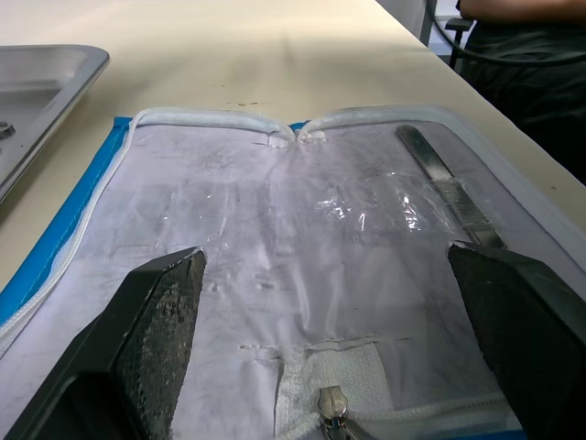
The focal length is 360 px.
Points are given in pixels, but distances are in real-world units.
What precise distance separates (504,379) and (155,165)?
0.161 meters

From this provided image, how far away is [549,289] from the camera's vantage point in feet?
0.211

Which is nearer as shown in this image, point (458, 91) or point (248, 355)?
point (248, 355)

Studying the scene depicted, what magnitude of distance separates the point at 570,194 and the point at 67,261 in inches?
7.88

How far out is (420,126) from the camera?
0.661ft

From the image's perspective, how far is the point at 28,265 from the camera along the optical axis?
4.97 inches

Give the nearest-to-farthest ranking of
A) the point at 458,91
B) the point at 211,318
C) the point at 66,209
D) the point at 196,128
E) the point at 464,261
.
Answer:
the point at 464,261 → the point at 211,318 → the point at 66,209 → the point at 196,128 → the point at 458,91

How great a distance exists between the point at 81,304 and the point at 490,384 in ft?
0.391

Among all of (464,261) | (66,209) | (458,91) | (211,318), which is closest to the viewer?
(464,261)

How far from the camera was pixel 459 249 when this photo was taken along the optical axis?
88 millimetres

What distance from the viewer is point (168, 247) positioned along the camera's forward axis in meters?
0.132

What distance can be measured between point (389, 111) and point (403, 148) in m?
0.039

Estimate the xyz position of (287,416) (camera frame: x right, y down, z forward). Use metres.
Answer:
(-0.001, 0.048, 0.086)

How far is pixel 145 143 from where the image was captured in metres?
0.191

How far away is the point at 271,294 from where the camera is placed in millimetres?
114

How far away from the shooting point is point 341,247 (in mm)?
128

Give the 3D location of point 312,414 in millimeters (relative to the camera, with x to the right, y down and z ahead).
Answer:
(5, 48, 86)

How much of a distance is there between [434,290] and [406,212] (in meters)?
0.038

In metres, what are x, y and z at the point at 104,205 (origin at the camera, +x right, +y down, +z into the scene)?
(-0.079, -0.005, 0.151)

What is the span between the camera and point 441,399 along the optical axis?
0.088 m

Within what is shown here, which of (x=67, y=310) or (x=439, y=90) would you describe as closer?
(x=67, y=310)

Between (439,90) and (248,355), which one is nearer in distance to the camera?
(248,355)

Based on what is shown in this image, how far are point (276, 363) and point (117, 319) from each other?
5.0 cm
